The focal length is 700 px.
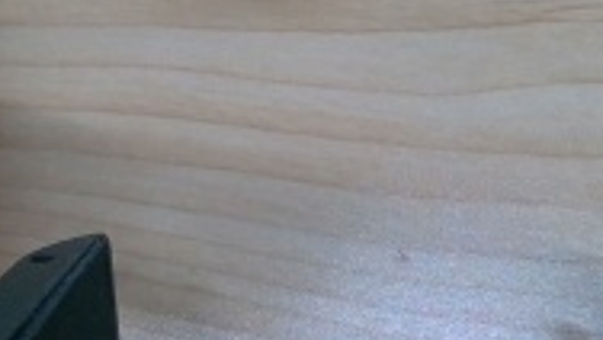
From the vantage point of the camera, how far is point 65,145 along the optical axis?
124 mm

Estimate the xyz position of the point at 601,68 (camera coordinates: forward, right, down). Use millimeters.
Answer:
(133, 56, -19)

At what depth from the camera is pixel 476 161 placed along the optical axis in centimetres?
12.1

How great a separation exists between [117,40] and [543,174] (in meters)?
0.083

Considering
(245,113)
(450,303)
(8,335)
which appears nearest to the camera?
(8,335)

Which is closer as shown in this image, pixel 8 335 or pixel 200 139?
pixel 8 335

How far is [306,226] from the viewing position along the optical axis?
11.4cm

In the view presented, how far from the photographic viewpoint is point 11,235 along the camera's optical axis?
0.114m

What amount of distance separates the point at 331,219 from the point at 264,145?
0.019m

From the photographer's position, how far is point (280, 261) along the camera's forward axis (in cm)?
11.0

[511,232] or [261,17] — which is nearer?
[511,232]

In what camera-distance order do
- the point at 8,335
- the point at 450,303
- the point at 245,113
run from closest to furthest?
the point at 8,335, the point at 450,303, the point at 245,113

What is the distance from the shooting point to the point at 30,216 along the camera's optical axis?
0.116m

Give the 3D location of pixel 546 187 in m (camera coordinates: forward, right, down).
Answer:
(0.118, 0.041, 0.003)

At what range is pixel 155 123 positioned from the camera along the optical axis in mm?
126

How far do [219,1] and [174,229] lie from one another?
53 millimetres

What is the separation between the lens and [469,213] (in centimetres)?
11.5

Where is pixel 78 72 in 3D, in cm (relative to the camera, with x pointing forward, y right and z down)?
(13.4, -4.2, -1.8)

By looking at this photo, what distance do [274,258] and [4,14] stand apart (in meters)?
0.077

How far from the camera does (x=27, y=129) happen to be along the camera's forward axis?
0.126 metres

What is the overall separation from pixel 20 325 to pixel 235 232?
52 millimetres
